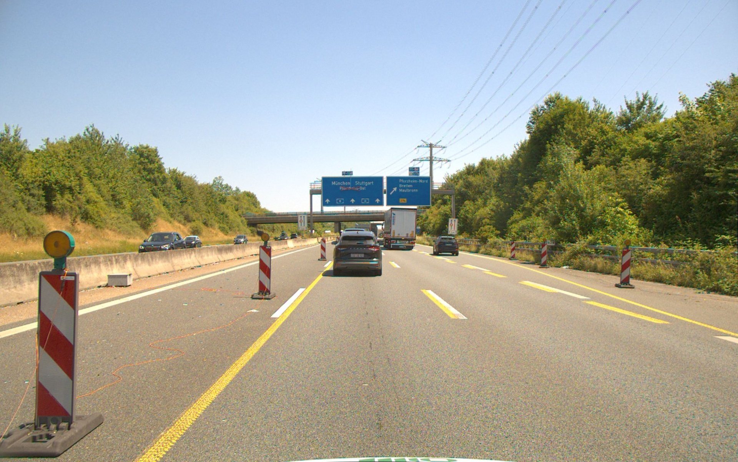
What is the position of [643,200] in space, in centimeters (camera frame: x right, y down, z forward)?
(1475, -142, 3415)

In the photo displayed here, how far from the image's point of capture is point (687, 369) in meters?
7.29

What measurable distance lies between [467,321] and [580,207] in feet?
88.5

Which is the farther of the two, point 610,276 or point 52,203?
point 52,203

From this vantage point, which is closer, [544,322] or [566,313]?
[544,322]

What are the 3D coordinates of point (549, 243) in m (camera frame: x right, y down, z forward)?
(10.49, 0.95, 37.30)

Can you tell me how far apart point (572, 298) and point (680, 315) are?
3.29m

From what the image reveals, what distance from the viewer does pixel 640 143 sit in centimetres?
3897

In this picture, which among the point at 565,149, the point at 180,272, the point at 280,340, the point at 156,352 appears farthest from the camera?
the point at 565,149

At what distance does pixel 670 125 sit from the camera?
35643 mm

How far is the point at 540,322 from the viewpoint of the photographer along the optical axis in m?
11.2

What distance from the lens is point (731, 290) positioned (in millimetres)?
17936

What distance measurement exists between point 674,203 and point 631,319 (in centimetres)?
2061

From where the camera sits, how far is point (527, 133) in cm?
6822

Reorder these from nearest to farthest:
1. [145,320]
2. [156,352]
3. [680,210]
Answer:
1. [156,352]
2. [145,320]
3. [680,210]

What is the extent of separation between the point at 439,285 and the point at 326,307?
6.83 m

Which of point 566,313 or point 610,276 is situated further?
point 610,276

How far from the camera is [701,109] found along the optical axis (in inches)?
1293

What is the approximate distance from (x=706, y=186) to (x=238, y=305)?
22931 mm

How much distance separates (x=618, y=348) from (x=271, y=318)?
5735 millimetres

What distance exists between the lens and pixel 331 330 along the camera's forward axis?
9.78 m

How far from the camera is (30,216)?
184ft

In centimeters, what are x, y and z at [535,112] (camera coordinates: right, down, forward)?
(1744, -1188, 6735)
